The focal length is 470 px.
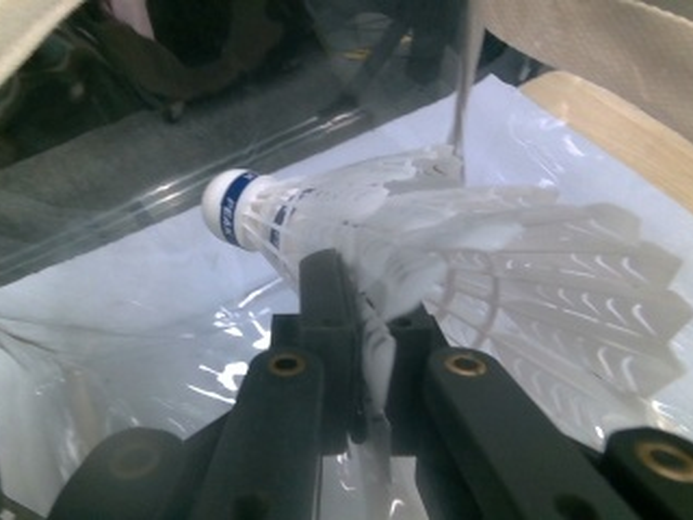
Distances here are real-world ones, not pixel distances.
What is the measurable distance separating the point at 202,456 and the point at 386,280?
5.2cm

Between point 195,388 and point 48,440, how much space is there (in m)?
0.08

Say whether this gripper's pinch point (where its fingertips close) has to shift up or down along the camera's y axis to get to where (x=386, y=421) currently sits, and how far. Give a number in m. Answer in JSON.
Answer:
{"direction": "down", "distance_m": 0.020}

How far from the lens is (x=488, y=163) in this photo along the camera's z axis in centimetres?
34.6

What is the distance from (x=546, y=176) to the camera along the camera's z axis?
338 mm

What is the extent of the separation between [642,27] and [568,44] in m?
0.02

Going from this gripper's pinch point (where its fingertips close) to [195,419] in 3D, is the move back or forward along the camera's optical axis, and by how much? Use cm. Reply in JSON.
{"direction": "forward", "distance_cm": 11.3}

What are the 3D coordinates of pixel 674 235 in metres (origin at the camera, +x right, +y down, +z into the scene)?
(0.205, -0.016, 0.314)

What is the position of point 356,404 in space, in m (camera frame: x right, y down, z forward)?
(0.002, 0.025, 0.083)

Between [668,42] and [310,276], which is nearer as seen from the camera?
[310,276]

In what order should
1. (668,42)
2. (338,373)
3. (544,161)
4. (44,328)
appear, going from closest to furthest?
1. (338,373)
2. (668,42)
3. (44,328)
4. (544,161)

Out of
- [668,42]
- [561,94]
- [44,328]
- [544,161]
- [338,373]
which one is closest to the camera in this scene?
[338,373]

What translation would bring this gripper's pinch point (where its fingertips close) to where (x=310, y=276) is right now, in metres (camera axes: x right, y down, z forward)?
(-0.006, -0.003, -0.015)

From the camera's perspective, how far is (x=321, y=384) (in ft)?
0.22

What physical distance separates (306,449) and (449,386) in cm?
2.3

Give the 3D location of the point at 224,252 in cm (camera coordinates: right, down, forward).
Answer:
(-7.6, -0.5, 28.7)

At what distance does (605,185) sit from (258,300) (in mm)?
248

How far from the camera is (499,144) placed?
0.36m

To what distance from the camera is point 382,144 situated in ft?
1.16

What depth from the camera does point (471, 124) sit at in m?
0.37

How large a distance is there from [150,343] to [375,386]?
0.20m

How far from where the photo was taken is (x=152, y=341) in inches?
9.80

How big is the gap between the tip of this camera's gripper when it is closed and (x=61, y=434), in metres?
0.20

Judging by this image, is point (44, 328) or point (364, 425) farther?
point (44, 328)

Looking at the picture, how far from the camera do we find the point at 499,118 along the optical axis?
0.37 meters

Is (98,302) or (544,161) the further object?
(544,161)

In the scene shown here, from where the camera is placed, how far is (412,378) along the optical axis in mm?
78
